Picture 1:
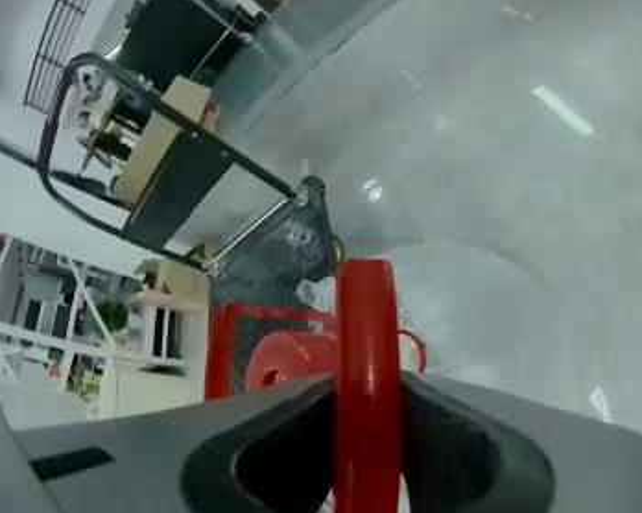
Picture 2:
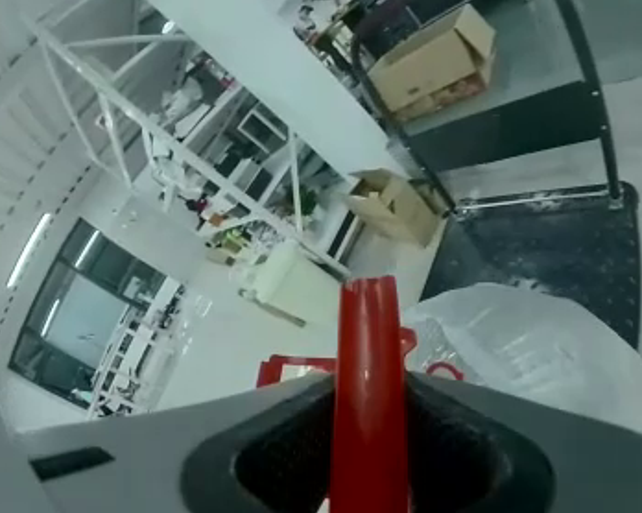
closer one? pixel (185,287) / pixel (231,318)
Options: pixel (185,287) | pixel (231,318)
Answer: pixel (231,318)
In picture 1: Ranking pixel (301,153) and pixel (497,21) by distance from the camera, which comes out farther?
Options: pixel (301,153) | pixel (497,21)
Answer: pixel (301,153)
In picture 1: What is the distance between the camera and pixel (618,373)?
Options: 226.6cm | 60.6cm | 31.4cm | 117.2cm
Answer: 31.4cm
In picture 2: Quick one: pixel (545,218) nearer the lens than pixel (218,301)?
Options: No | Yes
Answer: Yes
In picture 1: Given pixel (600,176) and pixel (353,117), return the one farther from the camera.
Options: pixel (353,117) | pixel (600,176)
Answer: pixel (353,117)
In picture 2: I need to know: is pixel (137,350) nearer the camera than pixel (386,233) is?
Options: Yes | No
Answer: No
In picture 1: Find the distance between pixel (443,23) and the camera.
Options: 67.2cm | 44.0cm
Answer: 67.2cm
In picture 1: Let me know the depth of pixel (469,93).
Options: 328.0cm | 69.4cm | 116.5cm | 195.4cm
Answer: 69.4cm
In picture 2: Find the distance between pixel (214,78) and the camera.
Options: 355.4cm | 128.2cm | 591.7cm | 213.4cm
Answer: 128.2cm
